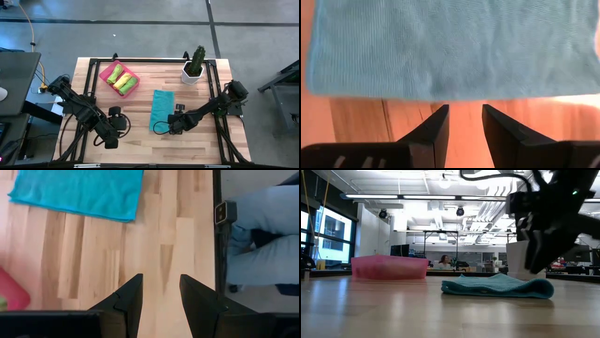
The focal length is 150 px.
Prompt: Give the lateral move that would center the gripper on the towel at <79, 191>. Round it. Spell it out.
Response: left: eighteen centimetres

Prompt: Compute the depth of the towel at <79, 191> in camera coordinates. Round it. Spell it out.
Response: thirty-six centimetres

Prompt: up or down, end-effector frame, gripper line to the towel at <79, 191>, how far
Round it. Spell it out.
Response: up: eight centimetres

